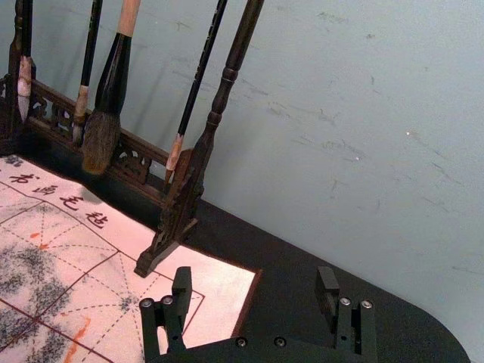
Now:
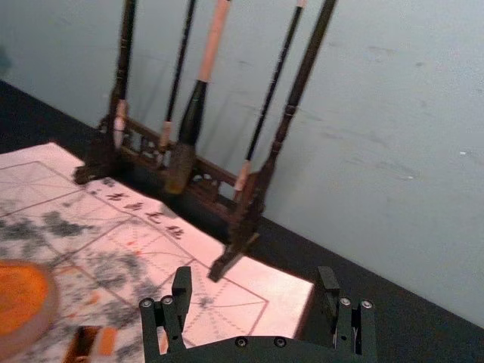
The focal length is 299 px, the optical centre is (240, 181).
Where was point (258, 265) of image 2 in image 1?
[195, 255]
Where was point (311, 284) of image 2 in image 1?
[253, 274]
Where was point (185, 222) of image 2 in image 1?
[110, 208]
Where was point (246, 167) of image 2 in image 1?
[179, 143]
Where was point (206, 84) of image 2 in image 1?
[128, 39]
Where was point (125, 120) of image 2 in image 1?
[30, 83]
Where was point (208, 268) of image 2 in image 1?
[135, 261]
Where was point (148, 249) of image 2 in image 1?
[58, 241]
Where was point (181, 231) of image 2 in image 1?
[104, 219]
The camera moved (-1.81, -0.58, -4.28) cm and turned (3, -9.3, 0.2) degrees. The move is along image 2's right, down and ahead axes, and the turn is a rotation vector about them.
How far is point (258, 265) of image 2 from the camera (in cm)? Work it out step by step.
Same point in image 1: (195, 255)
Lens distortion: small
Corrected for the turn = (195, 255) rotated by (-3, 9.3, -0.2) degrees = (244, 271)
Disparity in x = 244 - 258 = -14 px
Pixels from centre = 244 - 240 = 4 px
Depth = (focal length * move right - pixels from centre * move ahead) / disparity = (299 * (-1.81) - 4 * (-4.28)) / (-14) = (-541.19 - (-17.12)) / (-14) = -524.07 / (-14) = 37.4 cm
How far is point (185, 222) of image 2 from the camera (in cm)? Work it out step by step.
Same point in image 1: (110, 208)
Lens distortion: small
Corrected for the turn = (110, 208) rotated by (-3, 9.3, -0.2) degrees = (164, 222)
Disparity in x = 164 - 185 = -21 px
Pixels from centre = 164 - 240 = -76 px
Depth = (focal length * move right - pixels from centre * move ahead) / disparity = (299 * (-1.81) - (-76) * (-4.28)) / (-21) = (-541.19 - 325.28) / (-21) = -866.47 / (-21) = 41.3 cm
